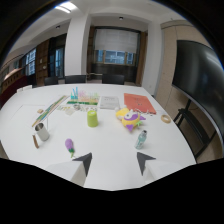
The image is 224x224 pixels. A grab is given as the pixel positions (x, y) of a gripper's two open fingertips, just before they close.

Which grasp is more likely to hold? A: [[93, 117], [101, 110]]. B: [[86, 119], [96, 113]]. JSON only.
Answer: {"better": "B", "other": "finger_hits_object"}

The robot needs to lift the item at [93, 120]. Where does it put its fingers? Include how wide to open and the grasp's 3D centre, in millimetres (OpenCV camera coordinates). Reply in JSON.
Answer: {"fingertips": [[85, 117], [98, 116]], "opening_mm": 79, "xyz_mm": [-121, 25, 522]}

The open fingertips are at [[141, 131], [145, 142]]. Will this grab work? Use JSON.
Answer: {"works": true}

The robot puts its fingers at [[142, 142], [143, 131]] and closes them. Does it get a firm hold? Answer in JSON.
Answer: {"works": true}

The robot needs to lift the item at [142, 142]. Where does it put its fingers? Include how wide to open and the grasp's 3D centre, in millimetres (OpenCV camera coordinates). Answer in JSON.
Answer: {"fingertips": [[136, 137], [148, 136]], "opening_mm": 66, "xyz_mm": [147, 114, 387]}

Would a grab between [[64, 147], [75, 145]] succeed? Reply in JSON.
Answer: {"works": true}

